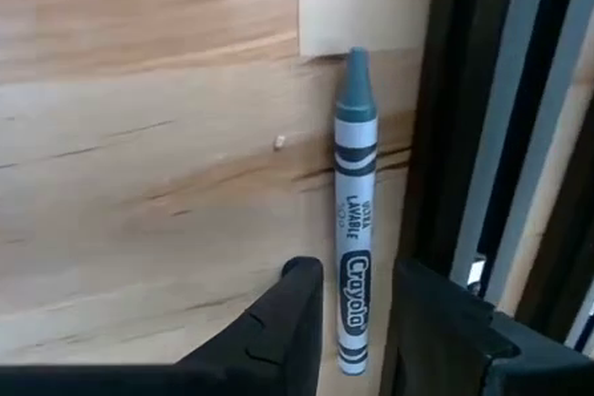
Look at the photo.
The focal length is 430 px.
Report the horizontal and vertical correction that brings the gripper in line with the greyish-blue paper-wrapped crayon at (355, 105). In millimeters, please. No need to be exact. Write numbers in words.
Four millimetres to the left; forty-five millimetres up
